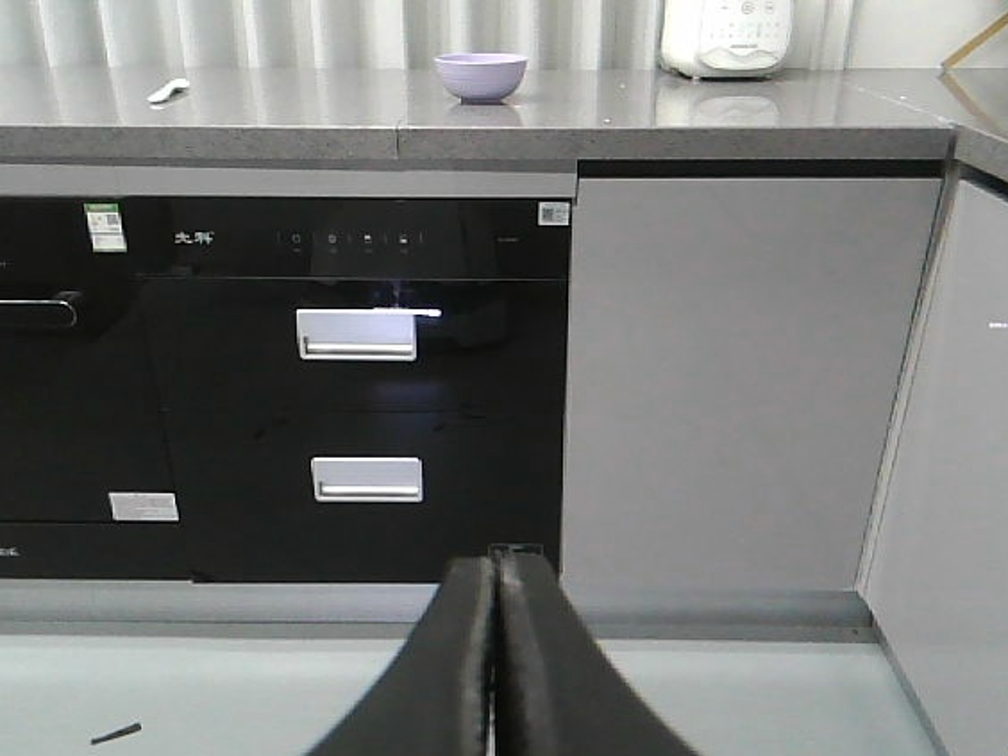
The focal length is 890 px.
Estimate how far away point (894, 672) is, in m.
1.40
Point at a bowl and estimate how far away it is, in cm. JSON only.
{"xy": [470, 75], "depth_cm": 122.6}
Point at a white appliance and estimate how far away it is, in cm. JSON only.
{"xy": [712, 36], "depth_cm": 143.3}
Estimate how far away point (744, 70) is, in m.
1.46
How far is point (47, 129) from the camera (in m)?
1.11
